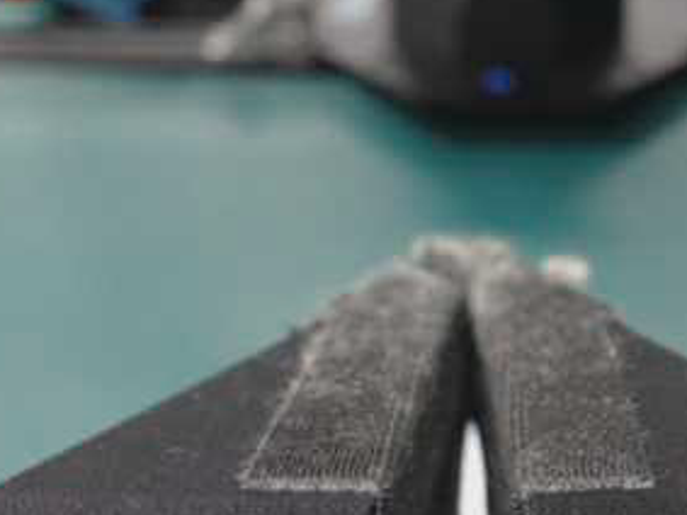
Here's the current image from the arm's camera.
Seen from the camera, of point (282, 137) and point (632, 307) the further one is point (282, 137).
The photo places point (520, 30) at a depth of 72.1 cm.
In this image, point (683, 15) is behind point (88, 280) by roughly 12.4 cm.
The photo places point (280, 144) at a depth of 74.4 cm.
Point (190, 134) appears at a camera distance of 75.7 cm.
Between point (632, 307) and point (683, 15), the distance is 22.1 cm.
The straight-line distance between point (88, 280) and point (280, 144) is 12.8 cm.
